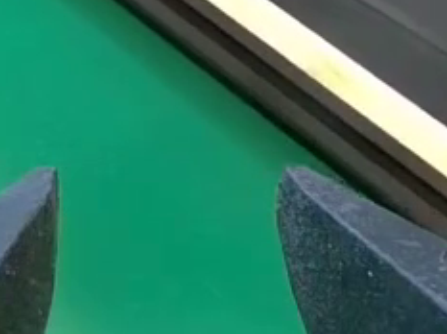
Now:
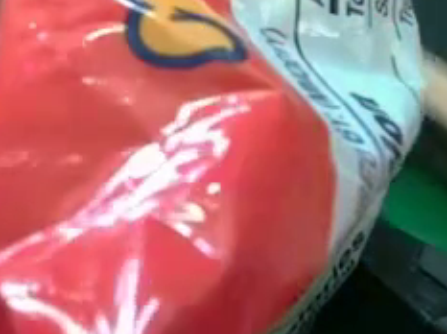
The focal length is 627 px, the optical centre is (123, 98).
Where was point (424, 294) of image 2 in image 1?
on the gripper
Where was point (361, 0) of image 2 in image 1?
moved
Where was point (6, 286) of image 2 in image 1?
moved
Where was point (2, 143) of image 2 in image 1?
moved
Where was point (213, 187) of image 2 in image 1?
moved
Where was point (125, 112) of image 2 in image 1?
out of view
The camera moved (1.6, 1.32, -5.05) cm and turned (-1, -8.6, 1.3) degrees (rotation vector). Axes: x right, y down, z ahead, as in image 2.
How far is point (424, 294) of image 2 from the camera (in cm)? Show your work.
In image 1: it moves with the camera, so can't triangulate
Depth: about 6.4 cm
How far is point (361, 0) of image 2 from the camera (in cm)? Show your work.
In image 1: it moved, so can't triangulate
Depth: about 7.7 cm
